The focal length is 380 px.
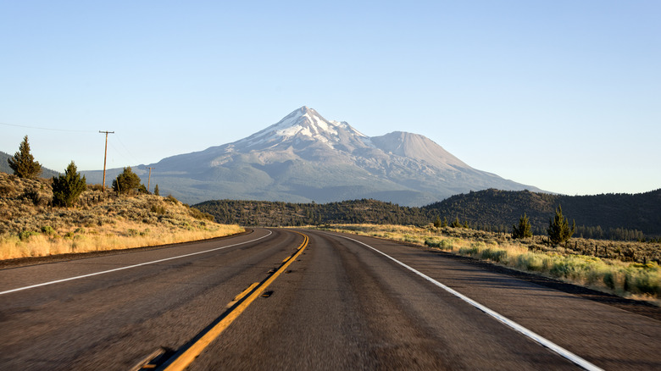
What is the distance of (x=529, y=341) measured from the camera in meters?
4.65

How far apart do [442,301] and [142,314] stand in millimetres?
5032

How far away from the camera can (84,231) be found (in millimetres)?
22875

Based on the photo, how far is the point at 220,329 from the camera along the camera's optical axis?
482cm

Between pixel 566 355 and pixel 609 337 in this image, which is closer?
pixel 566 355

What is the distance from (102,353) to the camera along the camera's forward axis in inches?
153

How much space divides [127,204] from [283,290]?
36.5m

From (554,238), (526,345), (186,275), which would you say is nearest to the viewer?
(526,345)

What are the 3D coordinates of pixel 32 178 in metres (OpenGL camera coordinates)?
(-32.46, 0.78, -41.50)

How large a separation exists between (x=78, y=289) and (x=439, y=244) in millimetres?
20642

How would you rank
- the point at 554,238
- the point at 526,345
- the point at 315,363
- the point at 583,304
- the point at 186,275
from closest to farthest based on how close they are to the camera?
the point at 315,363
the point at 526,345
the point at 583,304
the point at 186,275
the point at 554,238

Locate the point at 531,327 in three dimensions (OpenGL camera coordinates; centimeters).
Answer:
(283, -199, -535)

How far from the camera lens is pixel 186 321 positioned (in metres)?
5.20

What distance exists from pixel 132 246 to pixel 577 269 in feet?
59.0

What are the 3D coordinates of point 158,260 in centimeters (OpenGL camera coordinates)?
(-557, -243, -1235)

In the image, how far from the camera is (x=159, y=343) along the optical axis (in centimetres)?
424

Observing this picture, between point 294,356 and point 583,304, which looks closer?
point 294,356

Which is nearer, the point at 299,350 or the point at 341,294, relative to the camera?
the point at 299,350

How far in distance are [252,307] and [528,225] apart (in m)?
64.6

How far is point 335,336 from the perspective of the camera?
185 inches

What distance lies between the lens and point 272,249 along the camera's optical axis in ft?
64.4

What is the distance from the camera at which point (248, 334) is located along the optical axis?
15.4 feet

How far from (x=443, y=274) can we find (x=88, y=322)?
8870 millimetres
